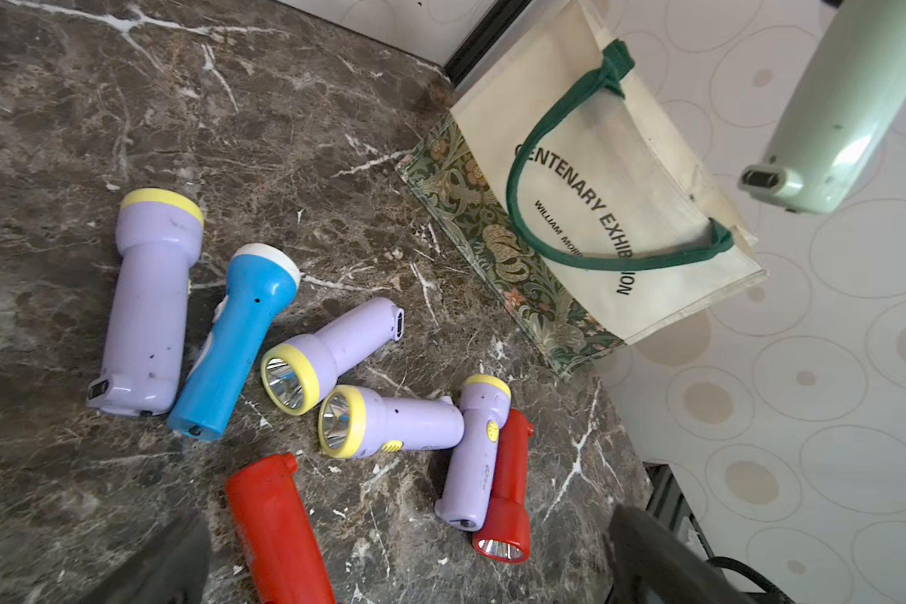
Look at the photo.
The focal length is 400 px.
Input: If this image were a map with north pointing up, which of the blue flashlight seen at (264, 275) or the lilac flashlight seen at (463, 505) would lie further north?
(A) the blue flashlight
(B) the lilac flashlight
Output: A
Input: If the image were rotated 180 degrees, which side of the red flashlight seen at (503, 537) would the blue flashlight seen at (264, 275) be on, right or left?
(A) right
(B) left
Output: A
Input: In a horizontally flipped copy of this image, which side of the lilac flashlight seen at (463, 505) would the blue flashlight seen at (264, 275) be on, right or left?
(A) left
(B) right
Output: B
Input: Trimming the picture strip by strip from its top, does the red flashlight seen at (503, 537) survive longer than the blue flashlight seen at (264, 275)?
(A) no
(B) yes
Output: B
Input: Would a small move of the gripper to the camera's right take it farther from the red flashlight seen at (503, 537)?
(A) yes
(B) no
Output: B
